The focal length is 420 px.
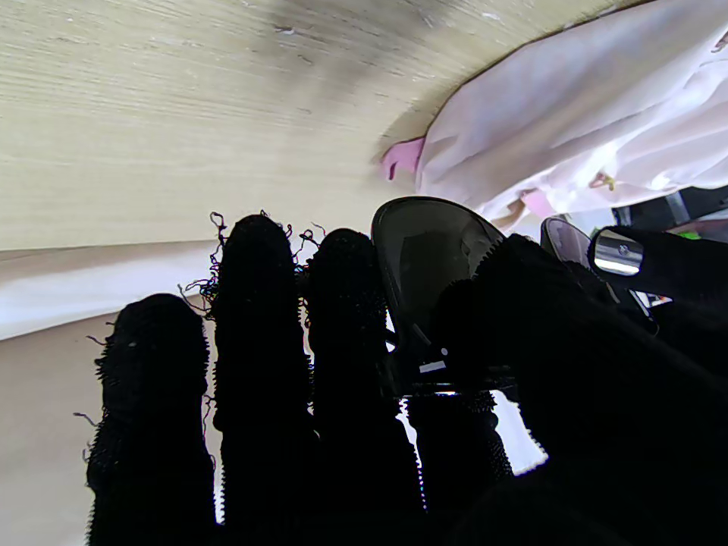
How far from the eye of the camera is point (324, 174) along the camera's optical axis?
42.1cm

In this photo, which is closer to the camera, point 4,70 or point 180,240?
point 4,70

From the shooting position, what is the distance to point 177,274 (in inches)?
19.31

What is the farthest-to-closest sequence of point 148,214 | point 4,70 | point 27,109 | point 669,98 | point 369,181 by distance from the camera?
point 369,181, point 148,214, point 669,98, point 27,109, point 4,70

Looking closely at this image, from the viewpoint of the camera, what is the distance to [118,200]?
0.370 metres

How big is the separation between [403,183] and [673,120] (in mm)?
288

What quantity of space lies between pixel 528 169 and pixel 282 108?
0.188 meters

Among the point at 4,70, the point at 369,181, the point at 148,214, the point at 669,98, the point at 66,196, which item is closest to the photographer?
the point at 4,70

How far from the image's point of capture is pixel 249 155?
0.352 meters

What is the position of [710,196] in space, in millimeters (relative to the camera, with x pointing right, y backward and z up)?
(1910, -2243, 424)

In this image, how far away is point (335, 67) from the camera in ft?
0.899

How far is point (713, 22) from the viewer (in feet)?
0.834

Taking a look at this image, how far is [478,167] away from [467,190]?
2.0 centimetres

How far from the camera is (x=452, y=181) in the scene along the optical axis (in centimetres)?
35.6

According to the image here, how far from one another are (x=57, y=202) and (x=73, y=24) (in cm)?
19.6

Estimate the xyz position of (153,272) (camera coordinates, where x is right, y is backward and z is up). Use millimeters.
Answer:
(-240, -476, 0)

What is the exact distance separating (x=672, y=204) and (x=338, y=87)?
2790mm

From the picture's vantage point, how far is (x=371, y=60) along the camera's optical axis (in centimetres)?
27.6

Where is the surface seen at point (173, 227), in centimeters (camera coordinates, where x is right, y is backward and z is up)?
(-20.7, -45.2, 5.0)

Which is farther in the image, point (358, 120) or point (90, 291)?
point (90, 291)

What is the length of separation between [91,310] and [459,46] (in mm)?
432

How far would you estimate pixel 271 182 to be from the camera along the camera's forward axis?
1.338 feet

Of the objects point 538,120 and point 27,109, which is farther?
point 538,120
